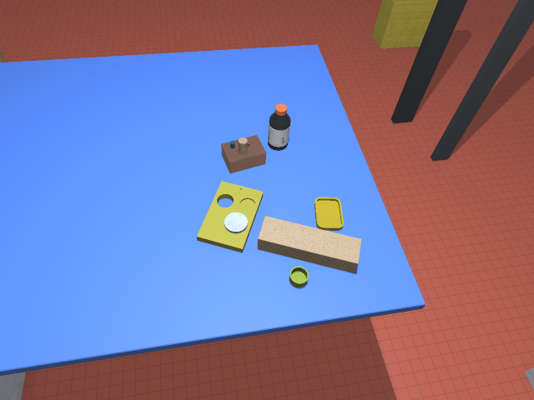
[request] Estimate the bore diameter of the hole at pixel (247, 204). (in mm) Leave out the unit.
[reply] 38
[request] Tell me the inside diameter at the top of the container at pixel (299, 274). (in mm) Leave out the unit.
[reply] 36
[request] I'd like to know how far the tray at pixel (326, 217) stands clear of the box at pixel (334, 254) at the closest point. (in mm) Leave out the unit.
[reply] 29
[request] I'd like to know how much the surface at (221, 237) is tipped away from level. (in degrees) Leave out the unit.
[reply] 1
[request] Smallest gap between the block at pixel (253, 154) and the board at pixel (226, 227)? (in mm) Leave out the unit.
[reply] 43
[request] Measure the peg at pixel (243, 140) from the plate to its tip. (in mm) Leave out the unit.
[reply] 41
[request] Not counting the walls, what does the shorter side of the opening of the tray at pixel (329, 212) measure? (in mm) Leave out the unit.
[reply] 56
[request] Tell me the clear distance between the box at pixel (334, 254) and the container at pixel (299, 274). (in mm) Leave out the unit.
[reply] 28
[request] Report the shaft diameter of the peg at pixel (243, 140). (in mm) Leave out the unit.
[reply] 23
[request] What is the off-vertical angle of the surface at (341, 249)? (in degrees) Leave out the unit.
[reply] 90
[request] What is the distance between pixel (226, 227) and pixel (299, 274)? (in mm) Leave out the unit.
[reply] 200
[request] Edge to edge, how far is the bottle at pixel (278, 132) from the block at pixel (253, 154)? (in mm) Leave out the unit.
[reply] 33
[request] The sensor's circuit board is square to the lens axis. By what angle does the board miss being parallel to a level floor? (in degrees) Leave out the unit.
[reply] 36
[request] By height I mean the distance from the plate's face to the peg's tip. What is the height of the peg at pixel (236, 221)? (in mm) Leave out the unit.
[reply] 8
